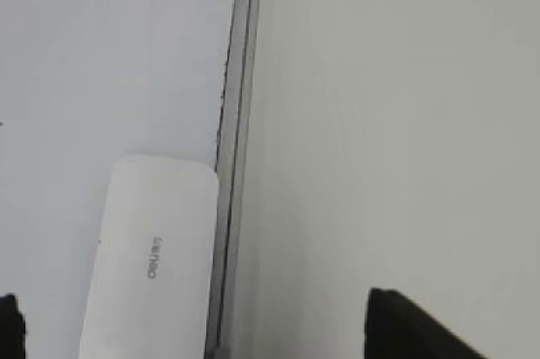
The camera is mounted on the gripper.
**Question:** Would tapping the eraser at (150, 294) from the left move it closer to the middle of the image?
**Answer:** yes

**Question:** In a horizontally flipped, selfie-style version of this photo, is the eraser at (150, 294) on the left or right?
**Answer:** right

